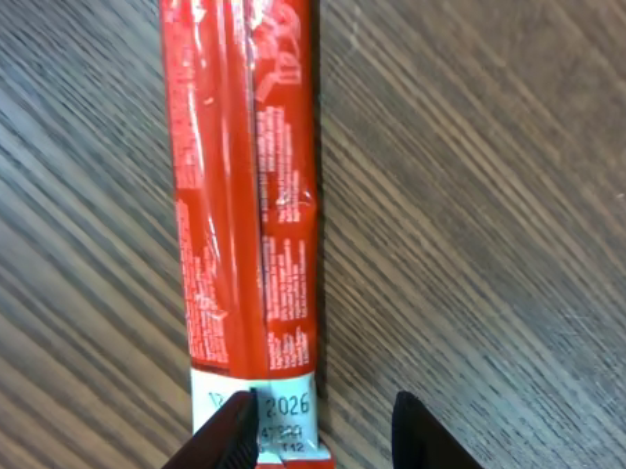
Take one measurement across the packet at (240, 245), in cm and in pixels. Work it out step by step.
Actual span ~ 2.9 cm
Opposite edges: (181, 247), (321, 243)
Span in the image = sqrt((321 - 181)**2 + (247 - 243)**2) = 140 px
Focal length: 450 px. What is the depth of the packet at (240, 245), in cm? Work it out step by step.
Distance = focal length * actual span / span in the image = 450 * 2.9 / 140 = 9.3 cm
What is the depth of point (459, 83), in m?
0.095
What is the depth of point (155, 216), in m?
0.102
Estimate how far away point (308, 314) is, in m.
0.098
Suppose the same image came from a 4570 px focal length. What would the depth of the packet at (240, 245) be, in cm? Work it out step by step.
Distance = focal length * actual span / span in the image = 4570 * 2.9 / 140 = 94.7 cm
